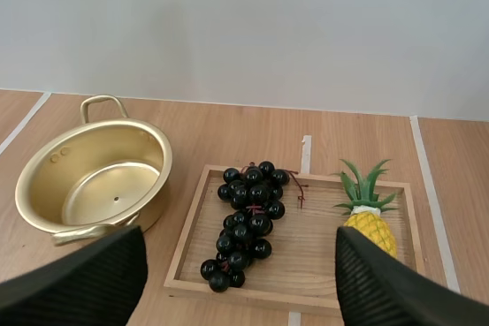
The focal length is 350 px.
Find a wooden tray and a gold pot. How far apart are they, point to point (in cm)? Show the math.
Wooden tray: pixel (293, 281), depth ≈ 35.9 cm
Gold pot: pixel (96, 179), depth ≈ 44.9 cm
Difference across the image ≈ 27.2 cm
Depth difference = 44.9 − 35.9 = 9.0 cm
Total distance = √(difference across the image² + depth difference²) = √(27.2² + 9.0²) = 28.7 cm
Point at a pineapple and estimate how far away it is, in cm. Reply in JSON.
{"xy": [366, 208], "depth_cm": 36.1}
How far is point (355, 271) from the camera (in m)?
0.09
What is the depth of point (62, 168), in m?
0.42
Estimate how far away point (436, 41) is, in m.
0.44
